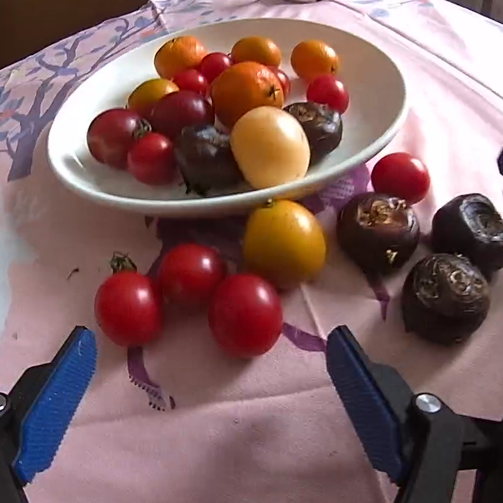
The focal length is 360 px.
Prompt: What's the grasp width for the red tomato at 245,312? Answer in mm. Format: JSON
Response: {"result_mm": 28}

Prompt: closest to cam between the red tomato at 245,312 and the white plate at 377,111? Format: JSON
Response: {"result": "red tomato"}

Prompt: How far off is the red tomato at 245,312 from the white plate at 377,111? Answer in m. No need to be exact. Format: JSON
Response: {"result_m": 0.17}

